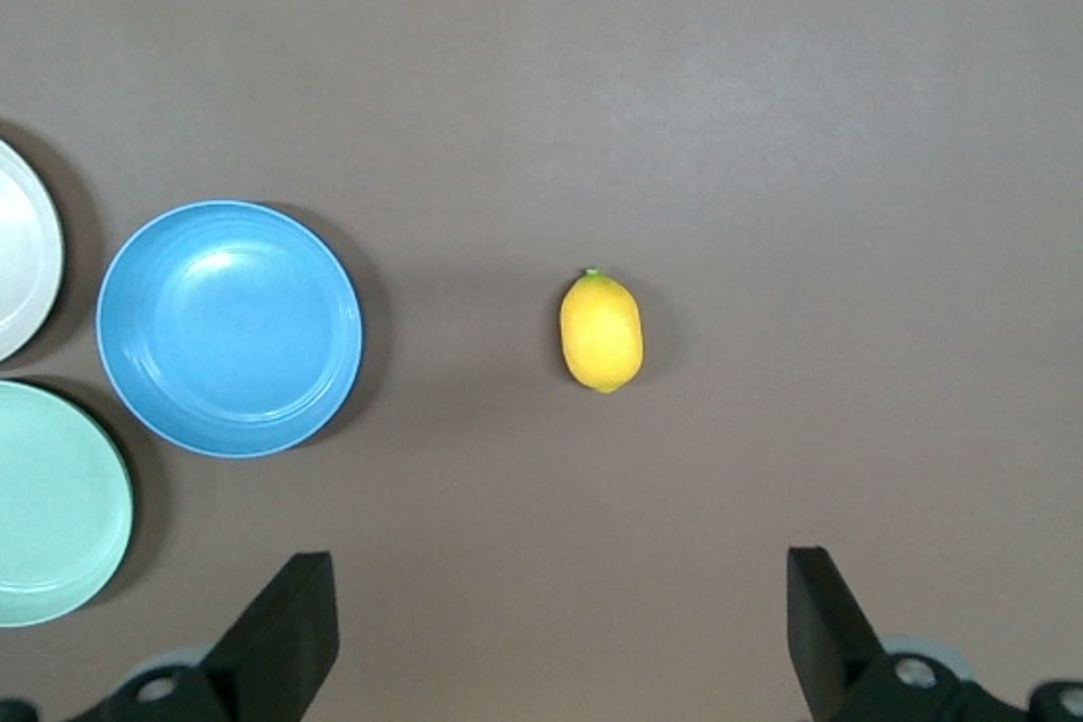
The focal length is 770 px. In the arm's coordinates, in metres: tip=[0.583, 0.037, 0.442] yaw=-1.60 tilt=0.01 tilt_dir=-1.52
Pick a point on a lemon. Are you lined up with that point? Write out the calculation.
Lemon: at (601, 336)
Where the gripper would land: (587, 302)
Offset right in the image ≈ 0.010 m
Offset up in the image ≈ -0.023 m
Image right, in the arm's axes = (cos(yaw), sin(yaw)) = (cos(-1.60), sin(-1.60)) = (-0.029, -1.000)
Image up, in the arm's axes = (-sin(yaw), cos(yaw)) = (1.000, -0.029)
Move = offset right · image right + offset up · image up = 0.010 · (-0.029, -1.000) + (-0.023) · (1.000, -0.029) = (-0.023, -0.009) m
New position = tip + move = (0.583, 0.037) + (-0.023, -0.009) = (0.560, 0.028) m
Distance to move = √((-0.023)² + (-0.009)²) = 0.025 m
Lined up (within 0.02 m)? 0.025 ≥ 0.02, so no
